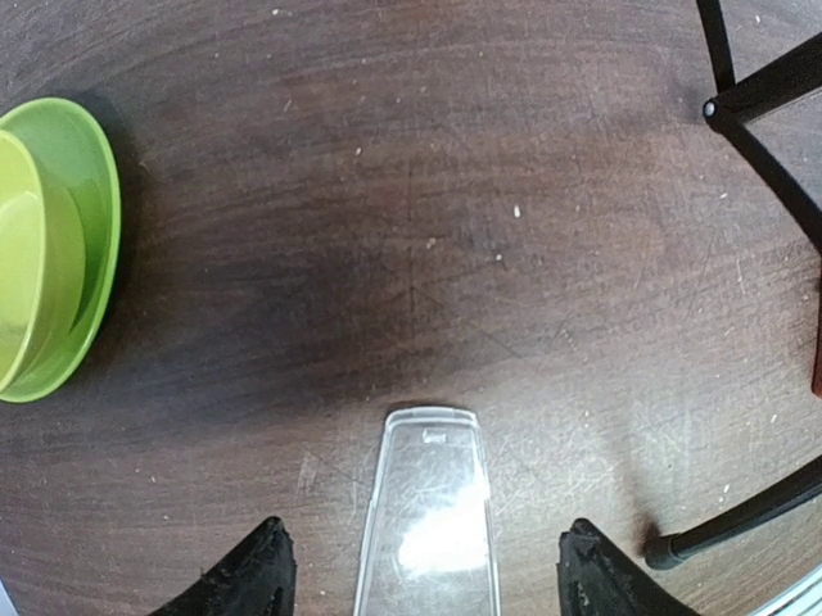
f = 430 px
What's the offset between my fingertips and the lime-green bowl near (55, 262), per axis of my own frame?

Left 137 millimeters / up 57 millimeters / forward 53 millimeters.

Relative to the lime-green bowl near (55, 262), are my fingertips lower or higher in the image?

Lower.

